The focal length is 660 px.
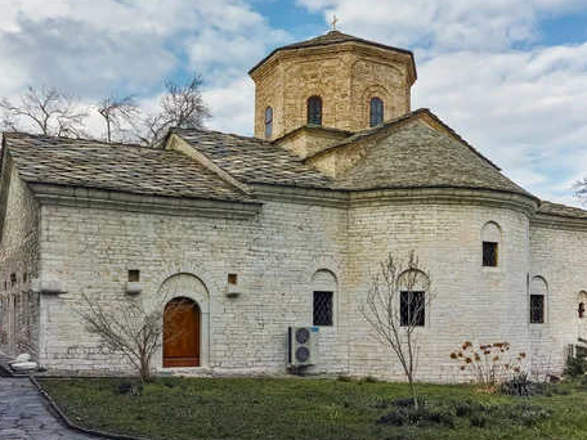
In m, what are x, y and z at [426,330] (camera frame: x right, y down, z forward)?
(2.95, 2.43, 14.68)

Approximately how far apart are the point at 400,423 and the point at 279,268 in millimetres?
6581

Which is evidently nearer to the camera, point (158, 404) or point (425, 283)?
point (158, 404)

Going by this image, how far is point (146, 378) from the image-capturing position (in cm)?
1178

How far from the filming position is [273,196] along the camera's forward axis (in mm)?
14885

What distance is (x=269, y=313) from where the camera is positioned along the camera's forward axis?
47.8ft

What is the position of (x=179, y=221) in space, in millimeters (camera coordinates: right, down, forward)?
(-2403, 40, 13750)

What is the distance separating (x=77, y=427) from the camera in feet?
25.2

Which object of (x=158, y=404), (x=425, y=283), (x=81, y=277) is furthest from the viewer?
(x=425, y=283)

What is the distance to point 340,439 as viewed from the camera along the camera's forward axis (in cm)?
764

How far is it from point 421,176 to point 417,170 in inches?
15.1

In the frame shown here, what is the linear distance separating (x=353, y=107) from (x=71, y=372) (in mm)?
10790

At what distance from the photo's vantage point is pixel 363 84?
1912 cm

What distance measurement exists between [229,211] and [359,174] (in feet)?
12.0

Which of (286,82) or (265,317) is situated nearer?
(265,317)

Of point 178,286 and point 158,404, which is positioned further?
point 178,286

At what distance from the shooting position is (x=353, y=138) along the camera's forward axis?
16725 mm

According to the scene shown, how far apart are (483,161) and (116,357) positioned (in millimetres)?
11170

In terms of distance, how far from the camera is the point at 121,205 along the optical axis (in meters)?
13.1

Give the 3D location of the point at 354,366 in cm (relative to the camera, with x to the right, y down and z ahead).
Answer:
(141, 337, 1524)

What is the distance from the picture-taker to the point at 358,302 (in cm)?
1538

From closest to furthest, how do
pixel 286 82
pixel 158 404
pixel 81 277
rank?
1. pixel 158 404
2. pixel 81 277
3. pixel 286 82

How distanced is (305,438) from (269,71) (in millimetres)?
14352
